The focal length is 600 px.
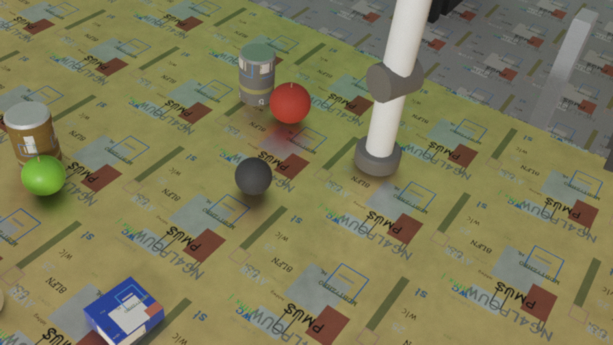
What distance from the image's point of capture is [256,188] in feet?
3.412

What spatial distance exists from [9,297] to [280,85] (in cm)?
60.8

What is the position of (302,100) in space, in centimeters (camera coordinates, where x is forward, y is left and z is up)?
(118.1, 0.7, 14.0)

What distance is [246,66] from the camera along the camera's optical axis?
1193mm

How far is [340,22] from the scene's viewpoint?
2898mm

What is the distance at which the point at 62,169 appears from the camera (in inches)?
40.29

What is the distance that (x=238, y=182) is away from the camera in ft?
3.426

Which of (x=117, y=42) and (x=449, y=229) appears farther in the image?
(x=117, y=42)

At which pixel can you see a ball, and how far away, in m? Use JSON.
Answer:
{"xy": [253, 176], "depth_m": 1.031}

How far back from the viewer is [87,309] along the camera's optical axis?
2.807 ft

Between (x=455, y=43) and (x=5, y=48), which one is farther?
(x=455, y=43)

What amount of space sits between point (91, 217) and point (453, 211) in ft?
2.066

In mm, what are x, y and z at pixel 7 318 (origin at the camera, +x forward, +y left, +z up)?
(865, 428, -209)

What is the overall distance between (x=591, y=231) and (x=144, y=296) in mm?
777

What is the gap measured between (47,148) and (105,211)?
152 millimetres

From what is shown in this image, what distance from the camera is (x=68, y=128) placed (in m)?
1.164

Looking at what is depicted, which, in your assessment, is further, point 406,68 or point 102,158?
point 102,158

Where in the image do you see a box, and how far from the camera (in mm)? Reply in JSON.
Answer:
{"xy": [124, 313], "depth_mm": 856}

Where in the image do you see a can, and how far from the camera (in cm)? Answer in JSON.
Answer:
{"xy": [31, 131], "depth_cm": 100.4}

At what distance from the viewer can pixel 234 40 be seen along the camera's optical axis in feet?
4.692
